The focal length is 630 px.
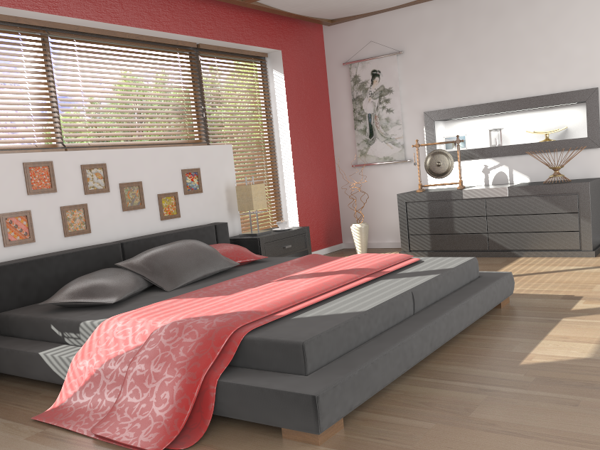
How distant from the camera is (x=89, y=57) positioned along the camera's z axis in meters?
4.63

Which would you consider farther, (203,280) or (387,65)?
(387,65)

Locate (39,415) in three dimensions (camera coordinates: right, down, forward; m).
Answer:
(-1.11, 0.81, 2.67)

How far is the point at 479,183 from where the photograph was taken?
20.0 feet

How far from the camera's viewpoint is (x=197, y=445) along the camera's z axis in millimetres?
2232

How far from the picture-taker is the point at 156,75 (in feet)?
17.0

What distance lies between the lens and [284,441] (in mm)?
2192

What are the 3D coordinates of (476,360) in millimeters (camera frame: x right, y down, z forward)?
(801, 616, 2833)

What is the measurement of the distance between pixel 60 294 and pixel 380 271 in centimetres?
174

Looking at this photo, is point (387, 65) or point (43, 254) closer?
point (43, 254)

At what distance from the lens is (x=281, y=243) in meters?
5.27

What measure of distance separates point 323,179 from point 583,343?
13.6ft

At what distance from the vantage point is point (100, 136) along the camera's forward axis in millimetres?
4770

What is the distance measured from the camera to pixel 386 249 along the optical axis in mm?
6624

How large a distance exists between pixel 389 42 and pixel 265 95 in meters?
1.38

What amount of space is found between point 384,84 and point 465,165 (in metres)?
1.19

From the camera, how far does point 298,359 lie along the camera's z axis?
2.31 metres

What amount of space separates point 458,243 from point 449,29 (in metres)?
2.07

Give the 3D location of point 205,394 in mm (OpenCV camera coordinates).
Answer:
(-352, 635, 2343)

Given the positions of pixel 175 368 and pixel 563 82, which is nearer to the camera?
pixel 175 368

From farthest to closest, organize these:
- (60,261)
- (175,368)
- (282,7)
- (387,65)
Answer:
1. (387,65)
2. (282,7)
3. (60,261)
4. (175,368)

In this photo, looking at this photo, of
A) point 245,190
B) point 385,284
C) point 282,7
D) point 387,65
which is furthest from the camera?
point 387,65

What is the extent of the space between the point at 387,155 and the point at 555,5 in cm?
206
